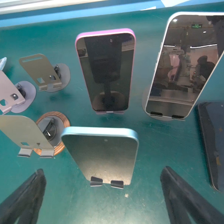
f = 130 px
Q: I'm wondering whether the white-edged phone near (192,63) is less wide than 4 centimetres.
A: No
